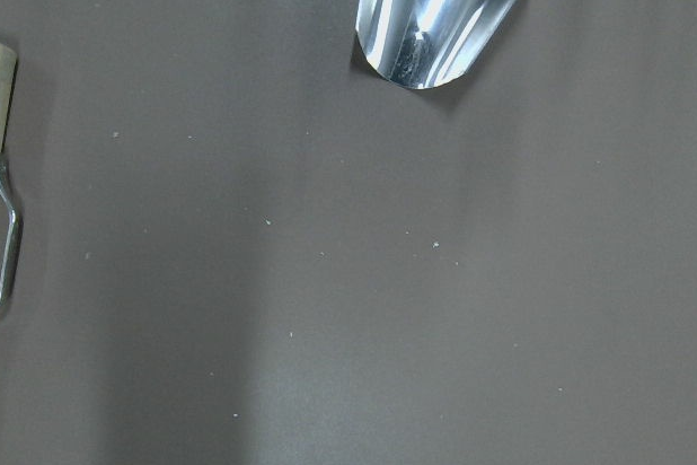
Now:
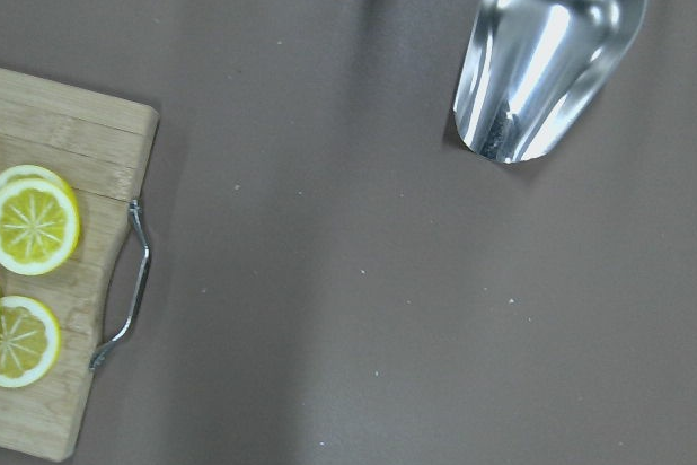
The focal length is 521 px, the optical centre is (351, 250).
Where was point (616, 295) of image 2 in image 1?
[549, 230]
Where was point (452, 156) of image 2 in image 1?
[362, 85]
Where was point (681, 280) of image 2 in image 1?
[619, 210]
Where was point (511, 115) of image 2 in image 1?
[421, 35]
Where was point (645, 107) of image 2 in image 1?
[573, 19]
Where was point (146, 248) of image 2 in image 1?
[12, 212]
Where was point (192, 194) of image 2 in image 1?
[63, 145]
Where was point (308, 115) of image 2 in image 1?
[193, 45]
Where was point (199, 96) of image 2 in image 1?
[61, 29]
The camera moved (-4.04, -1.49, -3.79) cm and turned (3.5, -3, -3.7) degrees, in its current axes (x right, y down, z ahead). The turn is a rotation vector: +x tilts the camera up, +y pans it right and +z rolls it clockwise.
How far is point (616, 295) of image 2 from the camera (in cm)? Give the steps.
Same point in image 1: (549, 230)
Lens distortion: small
Without the rotation = (549, 230) rotated by (-3.5, 3, 3.7) degrees = (581, 276)
Parallax in x = 581 - 616 = -35 px
Pixels from centre = 581 - 351 = 230 px
Depth = (focal length · move right - pixels from centre · move ahead) / parallax = (521 · (-4.04) - 230 · (-3.79)) / (-35) = (-2104.84 - (-871.7)) / (-35) = -1233.14 / (-35) = 35.2 cm
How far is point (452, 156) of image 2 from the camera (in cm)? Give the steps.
Same point in image 1: (362, 85)
Lens distortion: small
Without the rotation = (362, 85) rotated by (-3.5, 3, 3.7) degrees = (398, 121)
Parallax in x = 398 - 452 = -54 px
Pixels from centre = 398 - 351 = 47 px
Depth = (focal length · move right - pixels from centre · move ahead) / parallax = (521 · (-4.04) - 47 · (-3.79)) / (-54) = (-2104.84 - (-178.13)) / (-54) = -1926.71 / (-54) = 35.7 cm
